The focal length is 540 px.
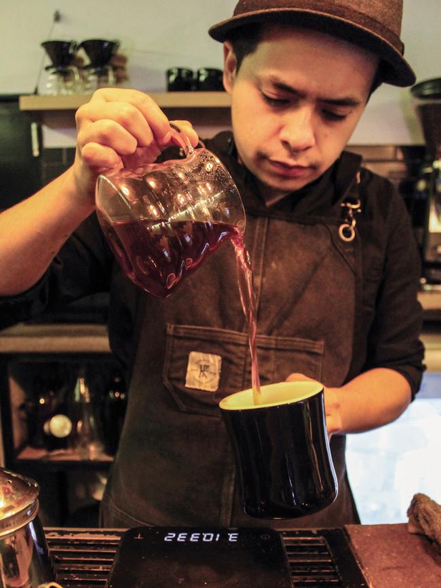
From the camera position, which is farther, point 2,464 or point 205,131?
point 205,131

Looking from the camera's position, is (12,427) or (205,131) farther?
(205,131)

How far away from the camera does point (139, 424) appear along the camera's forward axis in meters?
1.06

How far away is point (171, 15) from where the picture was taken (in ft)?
7.72

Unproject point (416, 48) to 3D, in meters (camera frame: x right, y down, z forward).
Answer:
(0.86, -1.07, 2.37)

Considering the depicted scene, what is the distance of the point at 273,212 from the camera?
3.54ft

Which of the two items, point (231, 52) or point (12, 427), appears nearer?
point (231, 52)

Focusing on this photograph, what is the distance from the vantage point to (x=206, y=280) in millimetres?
1056

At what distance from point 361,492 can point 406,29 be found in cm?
192

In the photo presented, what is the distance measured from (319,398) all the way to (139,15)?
2.24m

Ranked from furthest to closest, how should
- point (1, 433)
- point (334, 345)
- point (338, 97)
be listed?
point (1, 433)
point (334, 345)
point (338, 97)

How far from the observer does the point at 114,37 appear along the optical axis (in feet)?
7.81

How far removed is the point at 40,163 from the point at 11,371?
98 centimetres

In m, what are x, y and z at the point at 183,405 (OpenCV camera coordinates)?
(-0.07, 0.21, 1.03)

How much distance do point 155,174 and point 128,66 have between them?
6.43ft

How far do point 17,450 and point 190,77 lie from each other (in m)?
1.61

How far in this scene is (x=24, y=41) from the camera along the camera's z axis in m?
2.42

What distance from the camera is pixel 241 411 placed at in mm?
610

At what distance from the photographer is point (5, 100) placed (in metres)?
2.42

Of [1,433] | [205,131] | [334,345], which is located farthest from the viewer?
[205,131]

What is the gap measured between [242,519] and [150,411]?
0.86 ft

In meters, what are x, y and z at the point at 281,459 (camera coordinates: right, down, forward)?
(0.07, 0.19, 0.62)

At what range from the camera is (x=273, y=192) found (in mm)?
1106
